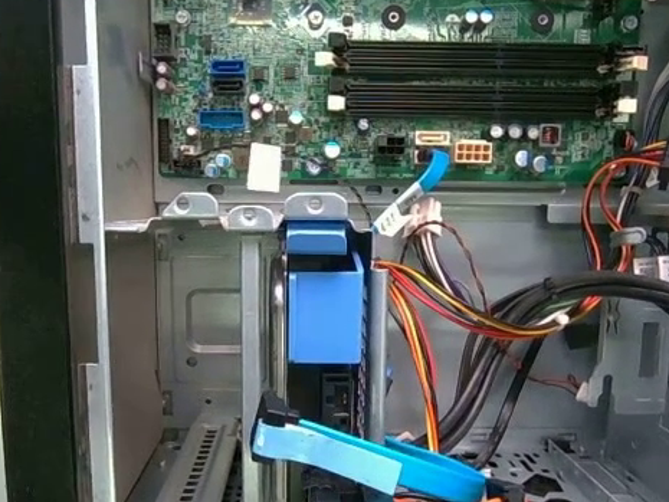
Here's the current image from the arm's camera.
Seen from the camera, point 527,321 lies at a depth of 0.27 m.
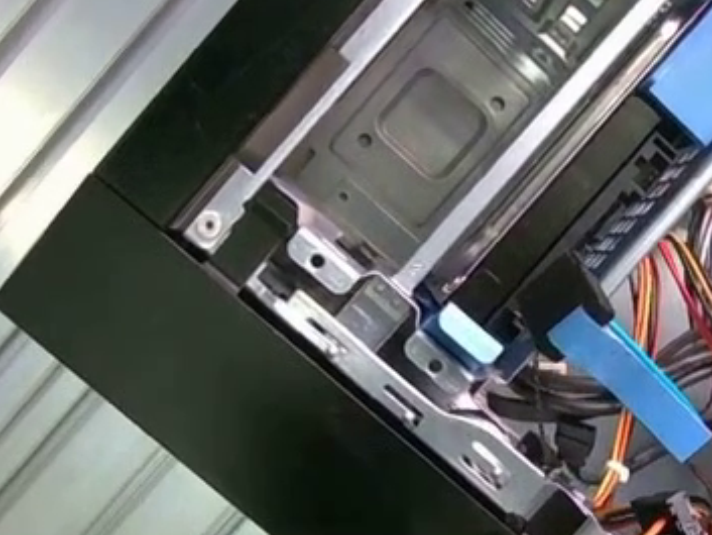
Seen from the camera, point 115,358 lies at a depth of 0.17 m.
